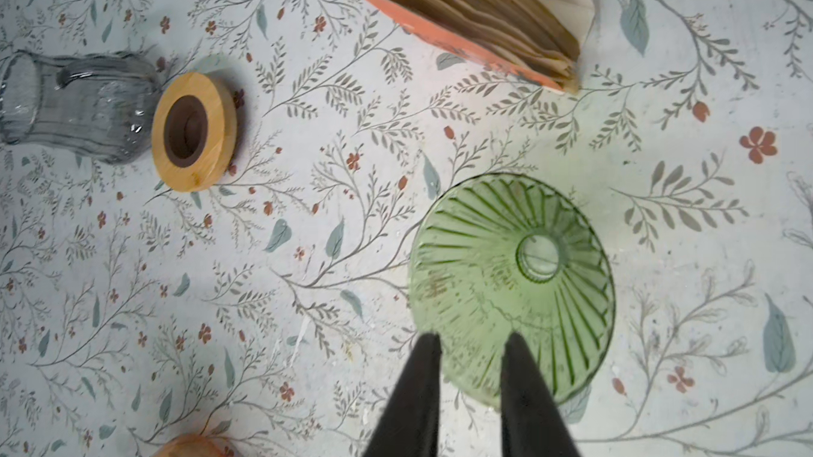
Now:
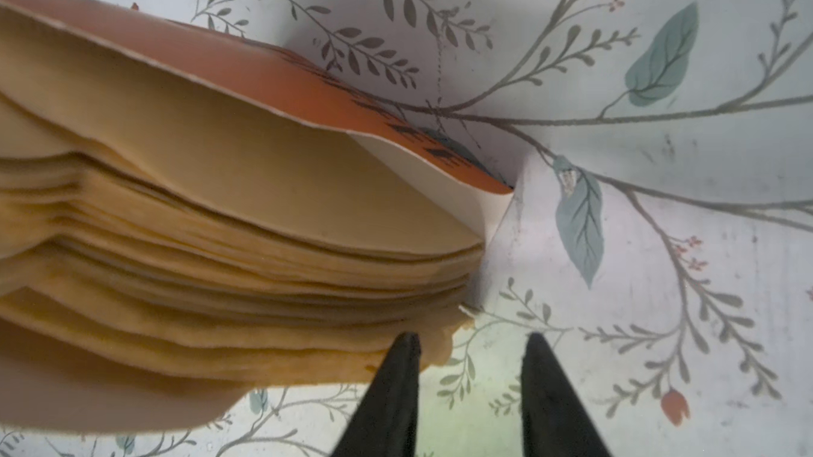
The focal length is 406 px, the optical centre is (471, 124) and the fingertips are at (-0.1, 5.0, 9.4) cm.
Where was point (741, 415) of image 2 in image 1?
[739, 104]
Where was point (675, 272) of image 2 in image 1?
[691, 35]
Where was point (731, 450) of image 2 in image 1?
[737, 127]
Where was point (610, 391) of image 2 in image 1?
[662, 113]
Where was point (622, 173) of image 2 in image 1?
out of view
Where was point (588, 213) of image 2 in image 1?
[638, 16]
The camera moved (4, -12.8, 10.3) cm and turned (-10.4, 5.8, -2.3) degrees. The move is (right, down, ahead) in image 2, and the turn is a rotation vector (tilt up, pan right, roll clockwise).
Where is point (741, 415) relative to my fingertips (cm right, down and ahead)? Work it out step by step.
Match in image 1: (739, 104)
Lens distortion: small
With the camera's turn undone = (739, 104) rotated by (10.4, -5.8, 2.3) degrees = (691, 42)
Parallax in y = 42 - 415 = -373 px
Pixels from centre = 42 - 124 = -82 px
Depth = (focal length · move down - pixels from centre · move ahead) / parallax = (406 · (-12.8) - (-82) · 10.3) / (-373) = (-5196.8 - (-844.6)) / (-373) = -4352.2 / (-373) = 11.7 cm
Right of the camera ≈ 7.8 cm
Down from the camera ≈ 7.9 cm
From the fingertips = (right, down, depth) - fingertips = (7.8, 7.9, 11.7) - (-0.1, 5.0, 9.4) = (7.9, 2.9, 2.3) cm
Would the fingertips close on that exact spot? no
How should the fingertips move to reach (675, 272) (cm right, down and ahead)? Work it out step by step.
Match in image 1: (691, 35)
Lens distortion: small
With the camera's turn undone = (691, 35) rotated by (10.4, -5.8, 2.3) degrees = (656, -31)
Parallax in y = -31 - 272 = -303 px
Pixels from centre = -31 - 124 = -155 px
Depth = (focal length · move down - pixels from centre · move ahead) / parallax = (406 · (-12.8) - (-155) · 10.3) / (-303) = (-5196.8 - (-1596.5)) / (-303) = -3600.3 / (-303) = 11.9 cm
Right of the camera ≈ 6.0 cm
Down from the camera ≈ 4.1 cm
From the fingertips = (right, down, depth) - fingertips = (6.0, 4.1, 11.9) - (-0.1, 5.0, 9.4) = (6.1, -0.9, 2.5) cm
Would the fingertips close on that exact spot? no
